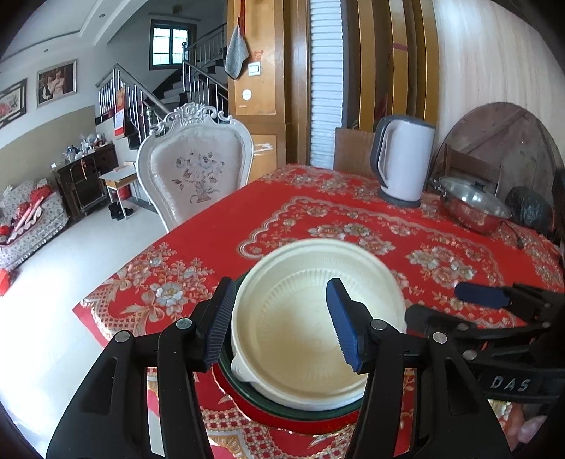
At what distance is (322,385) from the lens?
5.29 inches

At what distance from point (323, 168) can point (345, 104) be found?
1.657 feet

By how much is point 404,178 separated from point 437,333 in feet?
1.80

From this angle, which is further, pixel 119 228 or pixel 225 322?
pixel 119 228

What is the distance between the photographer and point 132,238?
170.9cm

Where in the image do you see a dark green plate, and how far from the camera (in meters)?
(268, 406), 0.118 meters

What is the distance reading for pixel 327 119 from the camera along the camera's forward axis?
1.06 meters

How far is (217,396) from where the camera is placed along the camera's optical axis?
6.84 inches

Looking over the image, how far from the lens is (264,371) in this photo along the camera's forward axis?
0.451 feet

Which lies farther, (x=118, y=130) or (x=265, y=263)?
(x=118, y=130)

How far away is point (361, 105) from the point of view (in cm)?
93.5

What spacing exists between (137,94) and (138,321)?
8.766 feet

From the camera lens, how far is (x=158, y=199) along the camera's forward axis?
73.3 cm

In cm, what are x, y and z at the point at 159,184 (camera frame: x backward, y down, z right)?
(-71.3, -17.3, -45.0)

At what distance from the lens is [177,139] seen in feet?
2.31

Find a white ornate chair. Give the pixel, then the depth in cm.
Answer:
[194,170], 78.7 cm

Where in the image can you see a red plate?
[300, 425]

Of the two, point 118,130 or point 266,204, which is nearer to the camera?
point 266,204

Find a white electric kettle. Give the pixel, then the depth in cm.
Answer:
(403, 159), 48.1 cm

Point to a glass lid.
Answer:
(472, 194)

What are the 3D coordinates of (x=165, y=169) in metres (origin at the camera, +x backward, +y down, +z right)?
(-0.710, -0.231, -0.425)

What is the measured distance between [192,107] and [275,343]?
851 mm
